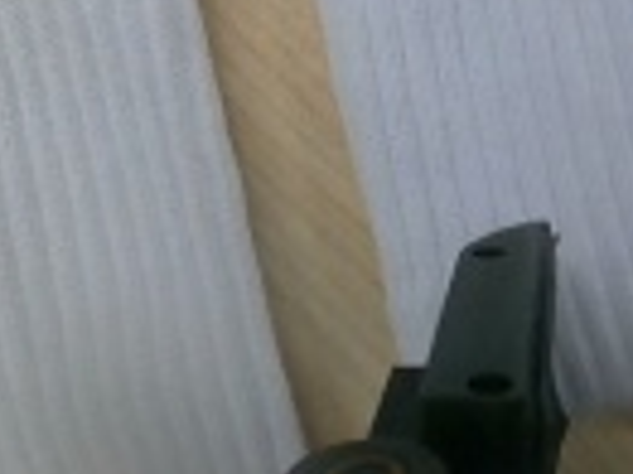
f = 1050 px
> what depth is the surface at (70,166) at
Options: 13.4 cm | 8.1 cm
13.4 cm
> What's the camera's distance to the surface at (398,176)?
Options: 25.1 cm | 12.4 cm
12.4 cm
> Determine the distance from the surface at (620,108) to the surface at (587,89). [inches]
0.2 in.
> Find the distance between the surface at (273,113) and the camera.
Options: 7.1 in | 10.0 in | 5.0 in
5.0 in
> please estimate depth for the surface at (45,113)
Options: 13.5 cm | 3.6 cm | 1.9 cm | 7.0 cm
13.5 cm
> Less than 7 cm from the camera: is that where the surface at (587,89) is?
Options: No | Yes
No
